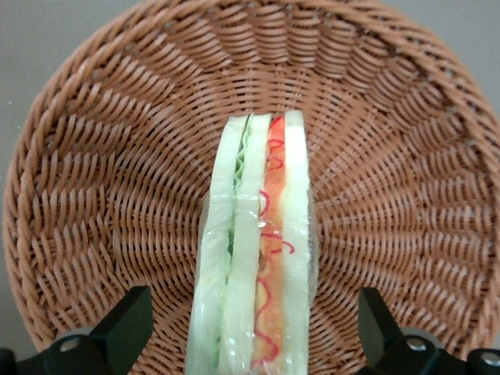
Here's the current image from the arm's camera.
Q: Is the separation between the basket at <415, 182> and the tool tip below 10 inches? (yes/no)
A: Yes
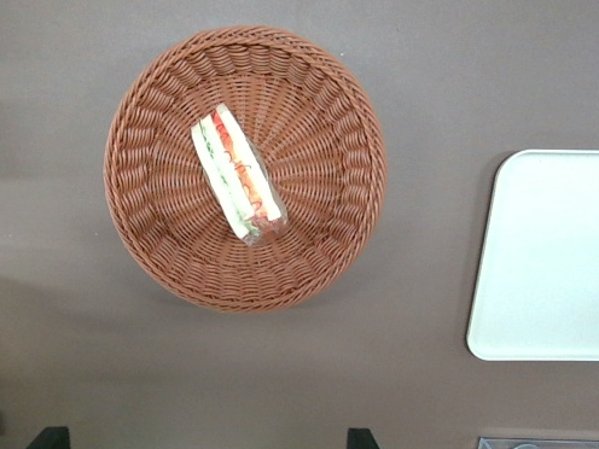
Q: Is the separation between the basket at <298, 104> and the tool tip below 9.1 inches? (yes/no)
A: No
